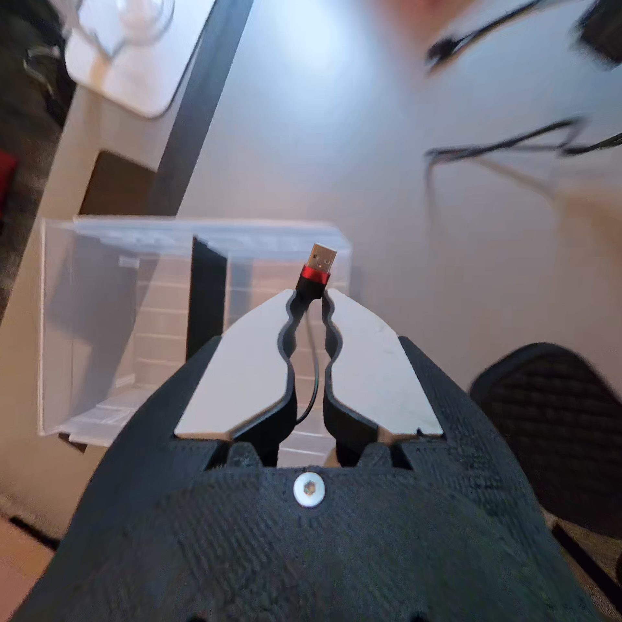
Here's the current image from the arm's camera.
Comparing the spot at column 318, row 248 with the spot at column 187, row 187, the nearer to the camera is the spot at column 318, row 248.
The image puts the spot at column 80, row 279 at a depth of 282 mm.
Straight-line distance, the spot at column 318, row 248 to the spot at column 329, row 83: 288 mm.
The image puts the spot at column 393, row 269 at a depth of 304 mm.
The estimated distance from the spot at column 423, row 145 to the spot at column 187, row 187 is 289 mm.
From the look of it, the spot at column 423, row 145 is 291 mm from the camera.
